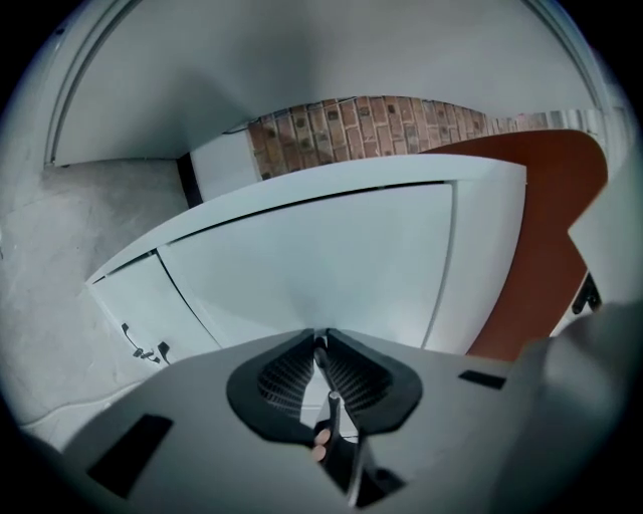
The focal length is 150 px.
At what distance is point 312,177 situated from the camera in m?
0.065

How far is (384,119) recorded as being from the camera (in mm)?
444

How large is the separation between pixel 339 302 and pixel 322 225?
5.2 cm

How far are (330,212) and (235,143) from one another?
65.1 cm

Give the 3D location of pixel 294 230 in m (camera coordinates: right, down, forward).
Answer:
(-0.014, -0.013, 0.078)

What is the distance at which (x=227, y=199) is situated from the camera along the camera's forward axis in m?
0.070

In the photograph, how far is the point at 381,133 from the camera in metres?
0.467

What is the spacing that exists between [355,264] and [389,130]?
661 mm

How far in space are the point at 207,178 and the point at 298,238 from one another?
691mm

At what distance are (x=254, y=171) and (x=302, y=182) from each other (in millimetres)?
585

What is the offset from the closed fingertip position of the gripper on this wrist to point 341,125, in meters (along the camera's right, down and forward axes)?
(0.062, -0.536, 0.353)

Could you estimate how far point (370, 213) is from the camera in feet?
0.239

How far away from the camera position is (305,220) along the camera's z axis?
7.6 centimetres

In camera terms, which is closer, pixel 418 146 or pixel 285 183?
pixel 285 183

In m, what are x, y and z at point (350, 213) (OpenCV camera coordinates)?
(0.014, -0.021, 0.073)

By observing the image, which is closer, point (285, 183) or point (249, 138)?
point (285, 183)

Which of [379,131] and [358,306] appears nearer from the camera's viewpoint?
[358,306]

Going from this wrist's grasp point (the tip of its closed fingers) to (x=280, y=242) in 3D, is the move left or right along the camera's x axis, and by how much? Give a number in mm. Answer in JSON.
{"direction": "left", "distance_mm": 31}

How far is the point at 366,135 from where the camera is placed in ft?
1.555

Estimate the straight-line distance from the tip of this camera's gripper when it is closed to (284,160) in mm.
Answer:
605

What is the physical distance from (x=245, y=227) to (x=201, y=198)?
68.6 cm

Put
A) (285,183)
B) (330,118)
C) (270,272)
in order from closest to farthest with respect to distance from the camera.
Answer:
(285,183), (270,272), (330,118)

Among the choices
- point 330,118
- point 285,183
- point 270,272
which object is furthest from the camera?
point 330,118

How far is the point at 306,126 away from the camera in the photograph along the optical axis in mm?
466

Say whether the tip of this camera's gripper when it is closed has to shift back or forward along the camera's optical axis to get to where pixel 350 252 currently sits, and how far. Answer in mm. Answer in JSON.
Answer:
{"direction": "back", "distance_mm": 27}

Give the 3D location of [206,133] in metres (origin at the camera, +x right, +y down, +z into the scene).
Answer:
(-0.401, -0.424, 0.362)

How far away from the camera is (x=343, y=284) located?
0.092 meters
